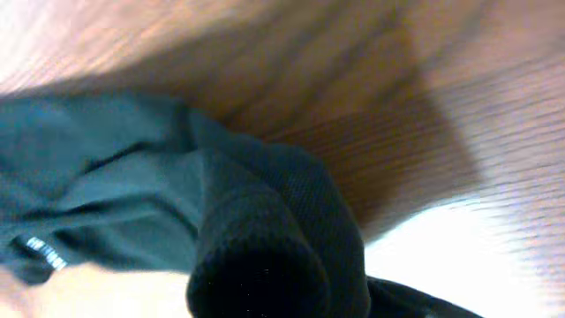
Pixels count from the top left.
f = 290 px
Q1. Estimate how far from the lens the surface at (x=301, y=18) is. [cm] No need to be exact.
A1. approx. 13 cm

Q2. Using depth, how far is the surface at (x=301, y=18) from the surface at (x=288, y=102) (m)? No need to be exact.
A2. approx. 0.04 m

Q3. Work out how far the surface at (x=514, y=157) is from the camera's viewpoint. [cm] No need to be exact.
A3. approx. 12 cm

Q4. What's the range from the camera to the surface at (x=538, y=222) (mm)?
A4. approx. 127 mm

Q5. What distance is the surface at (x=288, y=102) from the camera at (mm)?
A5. approx. 152 mm

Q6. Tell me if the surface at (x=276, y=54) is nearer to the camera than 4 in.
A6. no

